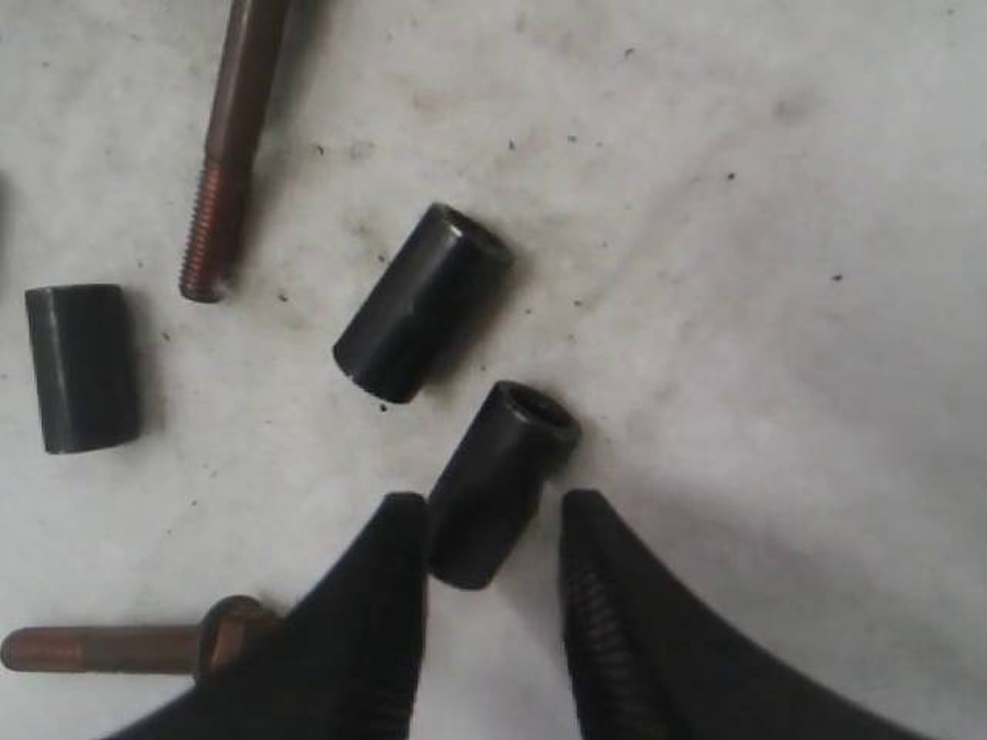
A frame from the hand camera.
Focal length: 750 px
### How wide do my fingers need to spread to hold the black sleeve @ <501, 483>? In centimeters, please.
1.7 centimeters.

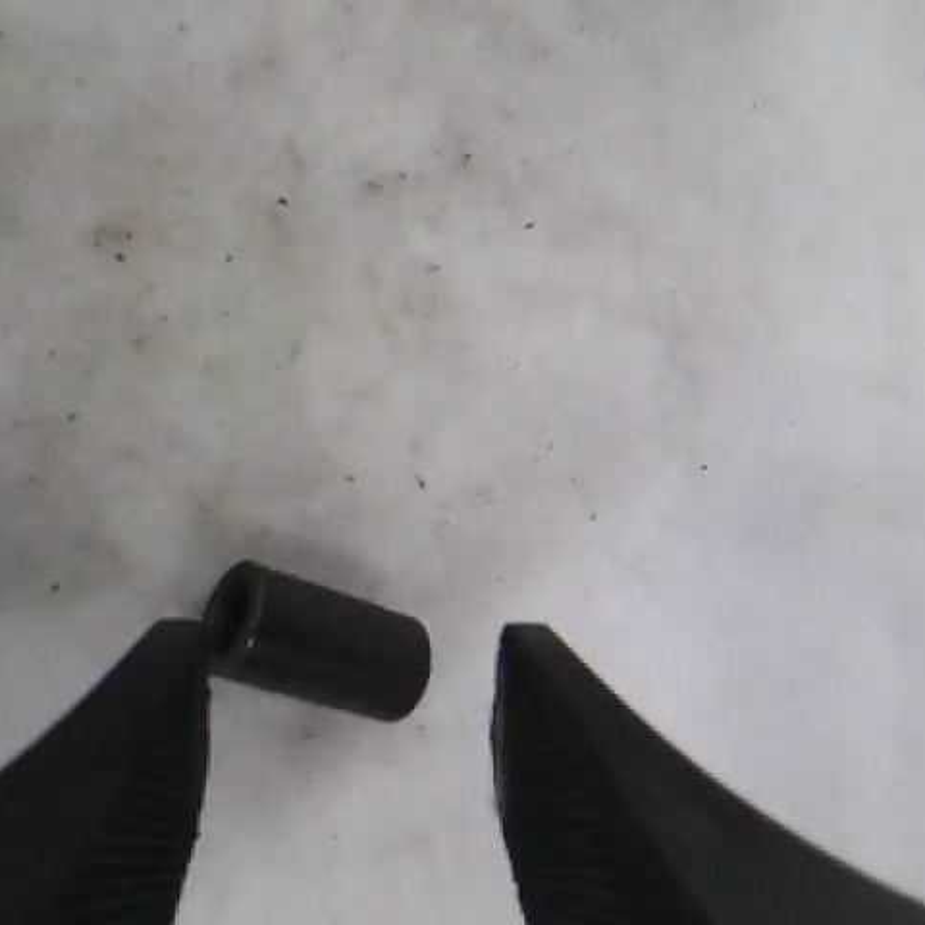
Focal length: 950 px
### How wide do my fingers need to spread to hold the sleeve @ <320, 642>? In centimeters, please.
1.7 centimeters.

